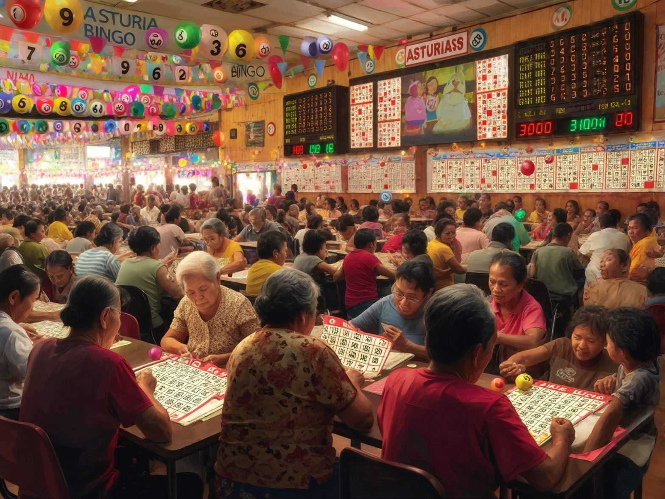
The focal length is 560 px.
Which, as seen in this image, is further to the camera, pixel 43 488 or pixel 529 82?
pixel 529 82

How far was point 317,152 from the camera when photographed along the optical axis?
12.6 metres

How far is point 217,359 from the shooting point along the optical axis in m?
2.75

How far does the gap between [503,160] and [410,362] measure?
7.63m

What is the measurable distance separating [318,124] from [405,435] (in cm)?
1143

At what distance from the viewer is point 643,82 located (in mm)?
7891

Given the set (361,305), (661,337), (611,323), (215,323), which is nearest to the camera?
(611,323)

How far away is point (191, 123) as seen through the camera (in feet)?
53.9

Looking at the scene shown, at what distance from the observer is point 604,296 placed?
3.88 meters

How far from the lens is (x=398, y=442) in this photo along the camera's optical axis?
1660 millimetres

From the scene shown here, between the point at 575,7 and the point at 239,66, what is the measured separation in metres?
5.54

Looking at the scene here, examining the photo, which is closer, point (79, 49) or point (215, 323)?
point (215, 323)

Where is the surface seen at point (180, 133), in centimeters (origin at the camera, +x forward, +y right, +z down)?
(1714, -467, -356)

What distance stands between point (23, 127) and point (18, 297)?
54.0ft

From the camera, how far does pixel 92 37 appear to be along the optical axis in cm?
764

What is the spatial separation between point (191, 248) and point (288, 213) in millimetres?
3010

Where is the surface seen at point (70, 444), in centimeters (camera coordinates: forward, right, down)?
(194, -91, 68)

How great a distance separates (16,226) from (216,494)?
6.41 metres

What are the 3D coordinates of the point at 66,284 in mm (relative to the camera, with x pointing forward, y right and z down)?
(4418, -2106, 274)

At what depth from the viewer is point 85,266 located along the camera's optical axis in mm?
4871

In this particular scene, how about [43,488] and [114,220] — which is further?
[114,220]

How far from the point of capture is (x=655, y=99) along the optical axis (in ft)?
25.5

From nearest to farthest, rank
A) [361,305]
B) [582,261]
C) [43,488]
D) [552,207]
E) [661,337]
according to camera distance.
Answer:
[43,488]
[661,337]
[361,305]
[582,261]
[552,207]
